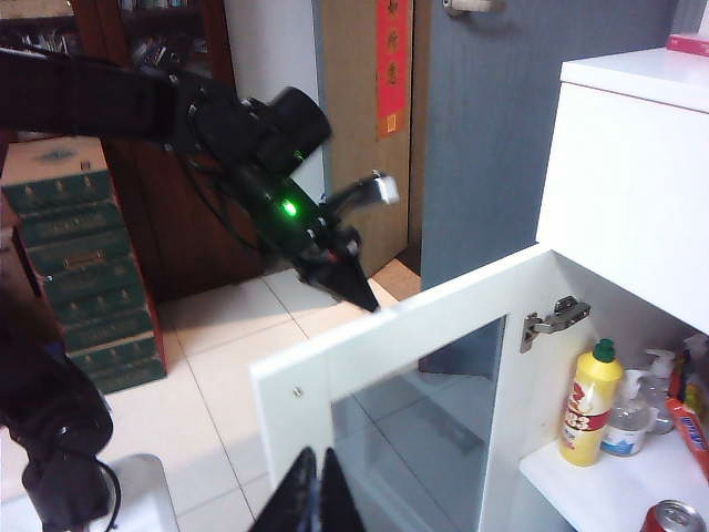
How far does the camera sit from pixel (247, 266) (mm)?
2197
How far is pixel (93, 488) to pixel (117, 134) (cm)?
30.7
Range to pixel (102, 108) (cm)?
36.0
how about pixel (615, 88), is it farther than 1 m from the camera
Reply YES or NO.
NO
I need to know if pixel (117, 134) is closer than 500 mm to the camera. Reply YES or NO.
YES
